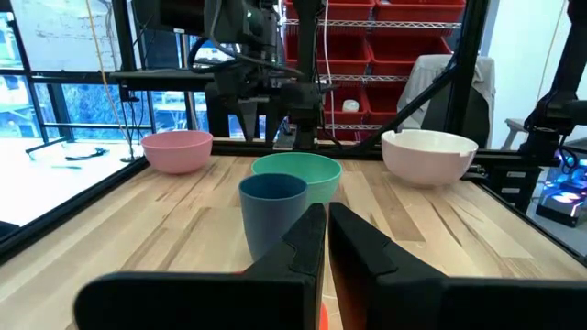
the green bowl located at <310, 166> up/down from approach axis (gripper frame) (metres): down by 0.110
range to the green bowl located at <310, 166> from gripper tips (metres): 0.385
